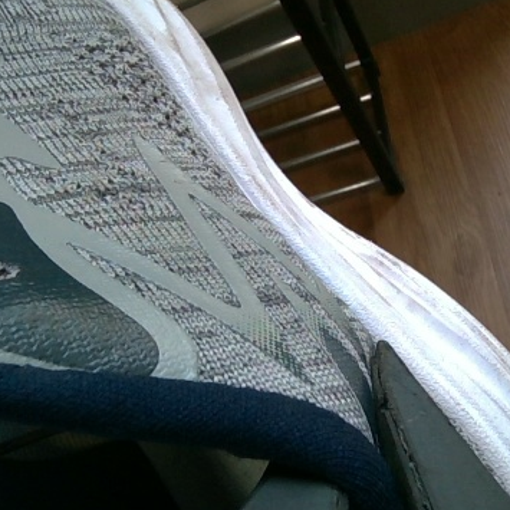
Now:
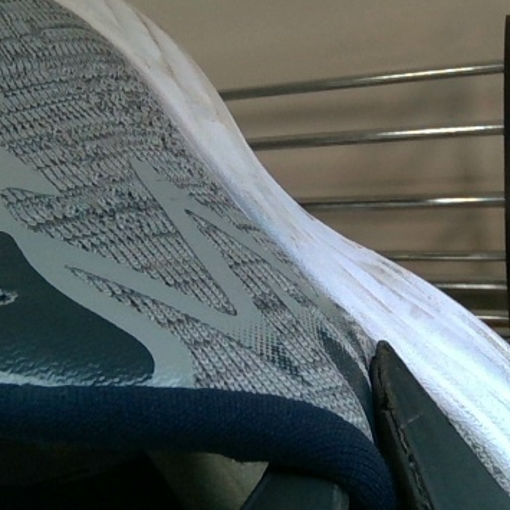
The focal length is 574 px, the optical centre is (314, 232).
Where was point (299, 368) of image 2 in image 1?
moved
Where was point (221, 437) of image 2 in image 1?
on the gripper
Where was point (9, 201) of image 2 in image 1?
moved
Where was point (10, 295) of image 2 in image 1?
on the gripper
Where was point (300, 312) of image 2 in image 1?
moved
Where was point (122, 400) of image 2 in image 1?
on the gripper
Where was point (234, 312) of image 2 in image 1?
moved
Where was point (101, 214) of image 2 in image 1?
moved
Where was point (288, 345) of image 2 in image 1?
moved
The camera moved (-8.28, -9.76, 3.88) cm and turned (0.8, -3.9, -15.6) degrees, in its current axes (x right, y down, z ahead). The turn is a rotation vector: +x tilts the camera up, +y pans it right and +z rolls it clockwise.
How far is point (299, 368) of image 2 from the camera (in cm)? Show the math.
In image 1: it moved, so can't triangulate
Estimated depth ~ 7.5 cm
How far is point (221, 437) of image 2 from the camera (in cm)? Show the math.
In image 1: it moves with the camera, so can't triangulate
Estimated depth ~ 6.4 cm
